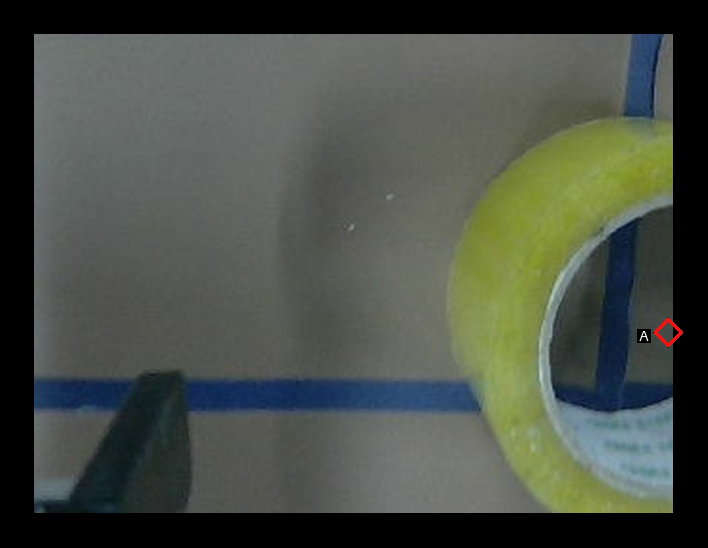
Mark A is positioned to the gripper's right.
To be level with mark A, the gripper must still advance 118 millimeters.
